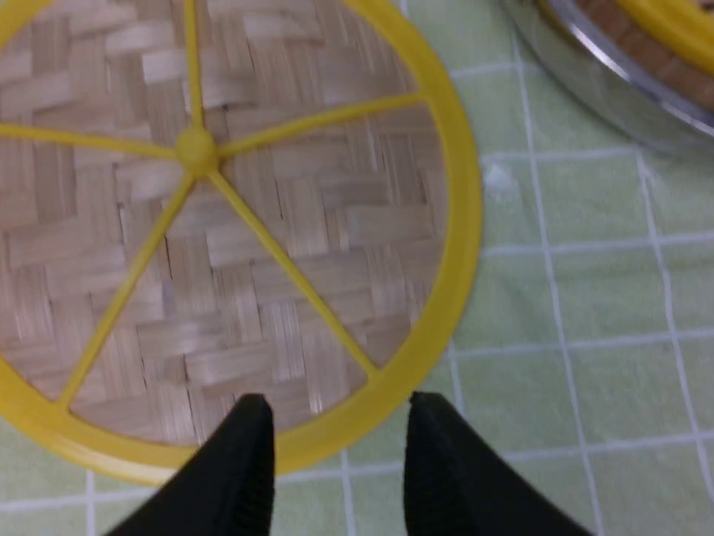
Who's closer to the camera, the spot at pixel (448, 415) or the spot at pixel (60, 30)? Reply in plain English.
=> Measured from the camera, the closer of the spot at pixel (448, 415) and the spot at pixel (60, 30) is the spot at pixel (448, 415).
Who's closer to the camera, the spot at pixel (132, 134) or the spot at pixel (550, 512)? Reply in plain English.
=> Measured from the camera, the closer of the spot at pixel (132, 134) and the spot at pixel (550, 512) is the spot at pixel (550, 512).
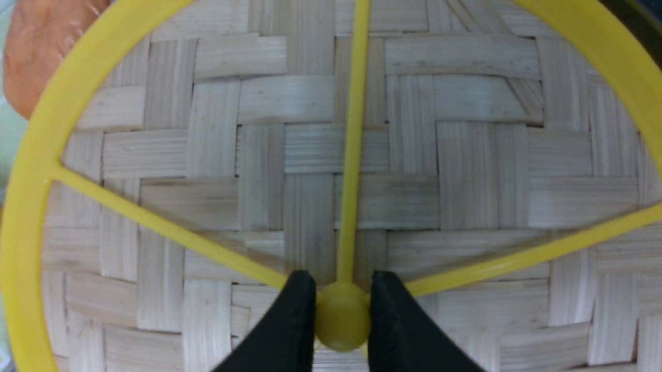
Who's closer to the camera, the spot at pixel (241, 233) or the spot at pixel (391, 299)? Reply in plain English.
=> Measured from the camera, the closer of the spot at pixel (241, 233) and the spot at pixel (391, 299) is the spot at pixel (391, 299).
